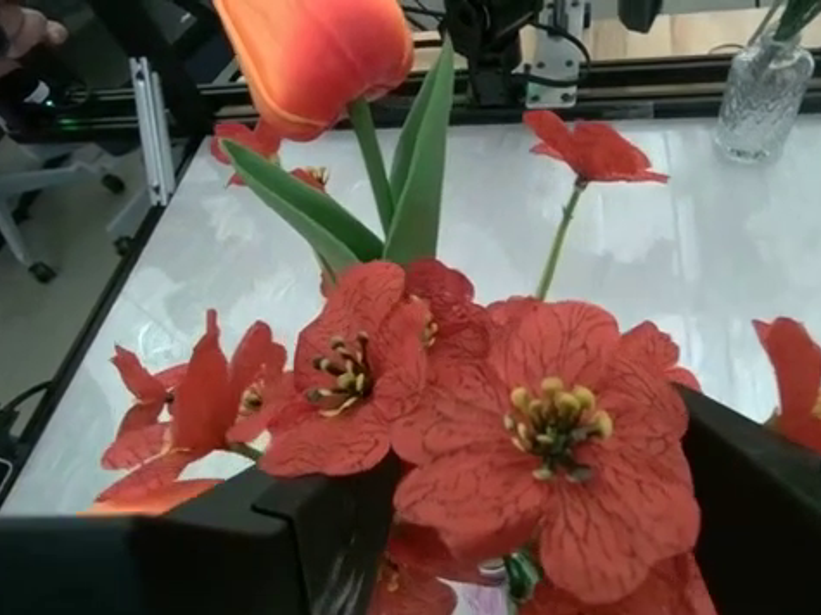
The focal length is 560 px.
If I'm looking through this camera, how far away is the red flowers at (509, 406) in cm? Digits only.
7.4
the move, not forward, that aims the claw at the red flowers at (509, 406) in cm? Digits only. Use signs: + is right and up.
[-0.7, 1.8]
